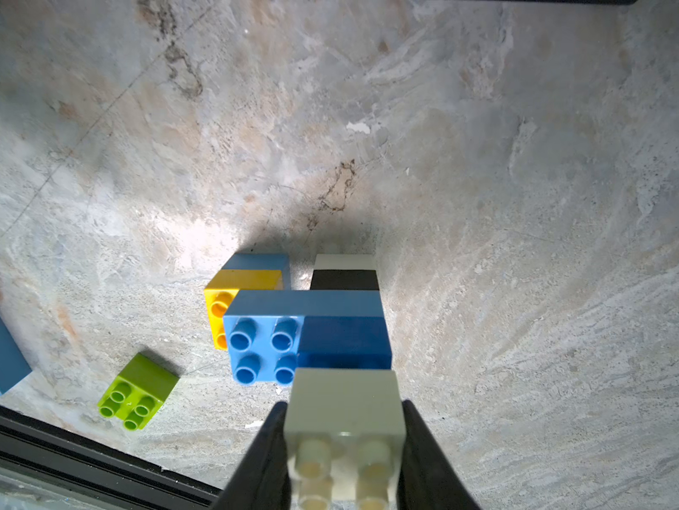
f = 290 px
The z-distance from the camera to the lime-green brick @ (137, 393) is 183 mm.
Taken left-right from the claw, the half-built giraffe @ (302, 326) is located 14 mm left.
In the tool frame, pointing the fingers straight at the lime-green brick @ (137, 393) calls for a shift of 130 mm left and 70 mm down.
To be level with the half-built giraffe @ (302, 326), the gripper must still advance 19 mm.
